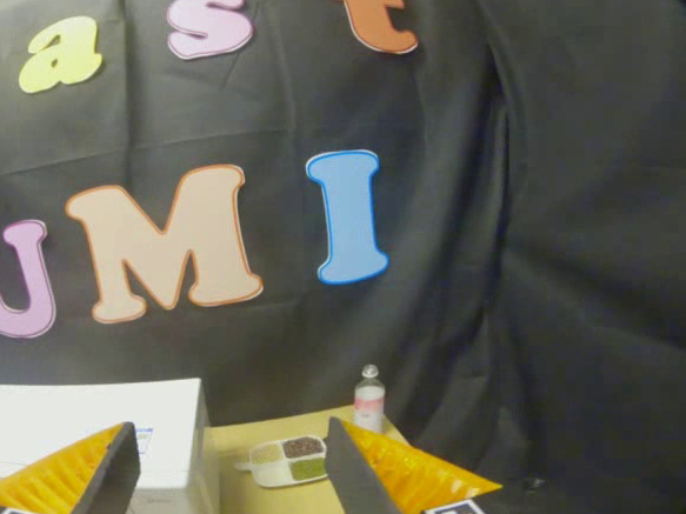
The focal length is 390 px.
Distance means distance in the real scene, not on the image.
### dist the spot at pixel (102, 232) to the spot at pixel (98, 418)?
Around 42.8 cm.

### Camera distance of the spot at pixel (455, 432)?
Around 94.0 cm.

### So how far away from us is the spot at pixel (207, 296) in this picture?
Around 72.2 cm.

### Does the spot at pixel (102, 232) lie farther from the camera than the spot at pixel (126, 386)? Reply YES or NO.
YES.

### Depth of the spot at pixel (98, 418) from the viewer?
Around 39.7 cm.

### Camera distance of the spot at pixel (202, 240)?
Around 70.5 cm.

